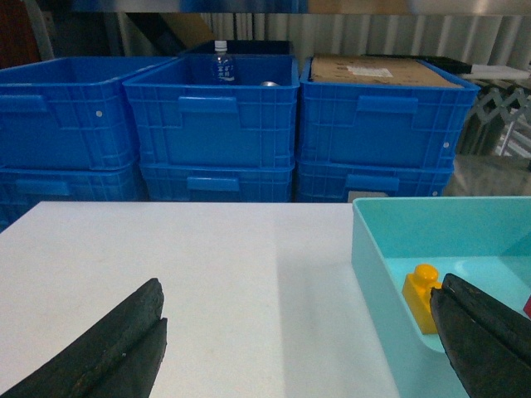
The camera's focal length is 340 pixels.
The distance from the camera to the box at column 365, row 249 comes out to sixteen inches.
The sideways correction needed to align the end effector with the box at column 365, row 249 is four inches to the right.
